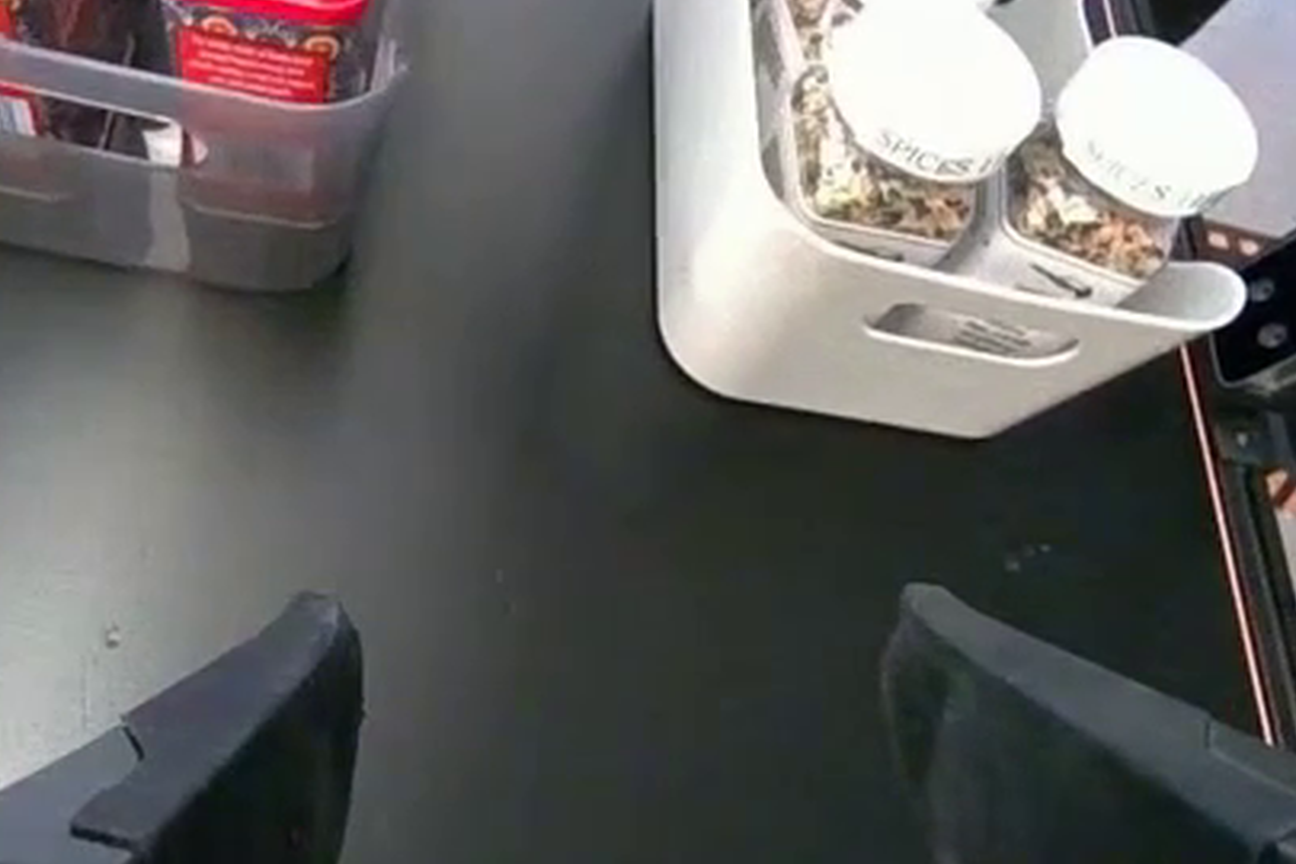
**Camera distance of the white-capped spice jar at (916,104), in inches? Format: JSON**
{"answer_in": 8.7}

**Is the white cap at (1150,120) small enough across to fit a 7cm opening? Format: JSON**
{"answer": true}

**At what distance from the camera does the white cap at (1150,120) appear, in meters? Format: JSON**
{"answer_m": 0.236}

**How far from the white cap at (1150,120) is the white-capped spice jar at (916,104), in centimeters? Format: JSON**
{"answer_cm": 6.2}

